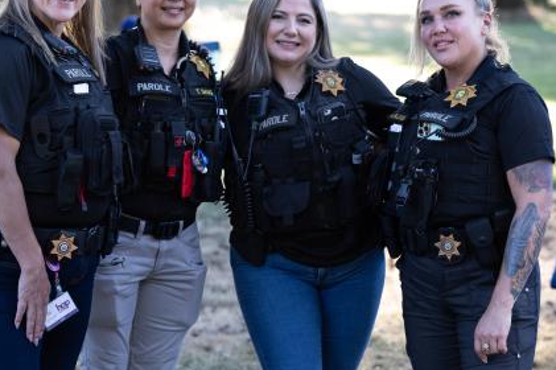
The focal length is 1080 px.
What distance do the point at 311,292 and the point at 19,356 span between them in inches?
42.9

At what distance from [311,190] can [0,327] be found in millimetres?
1154

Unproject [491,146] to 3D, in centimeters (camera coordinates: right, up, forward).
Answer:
(67, 12, 341)

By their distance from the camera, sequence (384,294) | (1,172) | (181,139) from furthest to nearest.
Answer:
(384,294), (181,139), (1,172)

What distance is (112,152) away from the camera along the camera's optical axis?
10.6ft

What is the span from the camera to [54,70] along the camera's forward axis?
315 centimetres

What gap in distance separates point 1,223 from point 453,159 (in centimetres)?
141

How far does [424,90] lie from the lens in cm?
366

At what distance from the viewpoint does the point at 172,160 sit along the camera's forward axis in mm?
3618

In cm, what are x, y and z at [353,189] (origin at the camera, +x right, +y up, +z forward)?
(26, -2, 375)

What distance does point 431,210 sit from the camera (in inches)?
137

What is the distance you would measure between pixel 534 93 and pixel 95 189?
1.41 m

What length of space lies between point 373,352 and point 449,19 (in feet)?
10.1

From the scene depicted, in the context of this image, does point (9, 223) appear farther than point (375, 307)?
No

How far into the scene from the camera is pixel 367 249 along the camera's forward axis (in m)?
3.86

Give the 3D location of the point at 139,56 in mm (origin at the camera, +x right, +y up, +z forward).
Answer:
(-478, 444, 3690)

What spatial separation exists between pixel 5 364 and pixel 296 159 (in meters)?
1.20

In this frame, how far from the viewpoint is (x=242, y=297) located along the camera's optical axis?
3.87 metres

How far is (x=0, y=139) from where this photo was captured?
119 inches

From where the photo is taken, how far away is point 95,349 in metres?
3.79

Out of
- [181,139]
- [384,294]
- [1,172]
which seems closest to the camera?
[1,172]

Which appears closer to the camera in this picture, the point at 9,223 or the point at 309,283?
the point at 9,223

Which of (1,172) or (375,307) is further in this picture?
(375,307)
